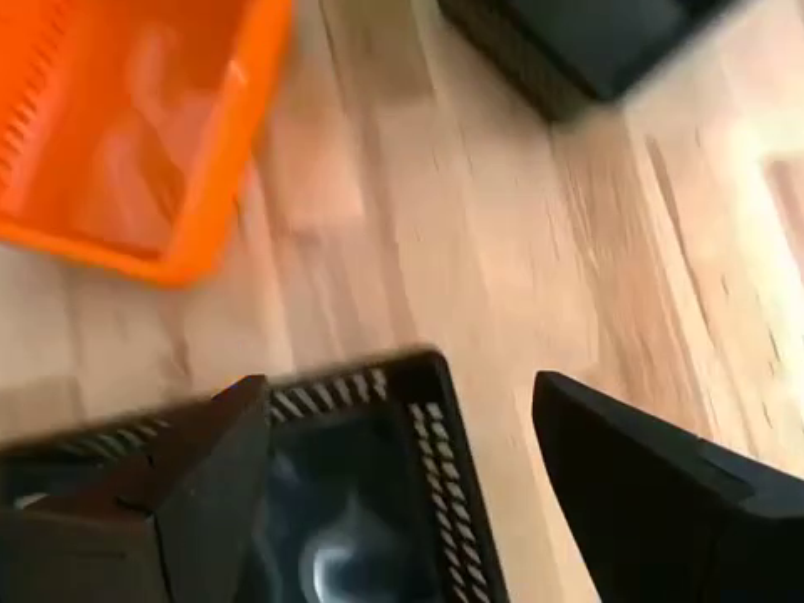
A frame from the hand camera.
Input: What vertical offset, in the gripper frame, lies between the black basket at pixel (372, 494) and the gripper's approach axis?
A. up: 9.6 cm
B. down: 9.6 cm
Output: B
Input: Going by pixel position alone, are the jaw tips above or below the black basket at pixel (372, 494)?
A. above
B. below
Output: A
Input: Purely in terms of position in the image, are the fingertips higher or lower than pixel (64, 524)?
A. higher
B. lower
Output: A
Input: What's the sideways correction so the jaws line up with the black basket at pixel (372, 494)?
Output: left: 0.4 cm
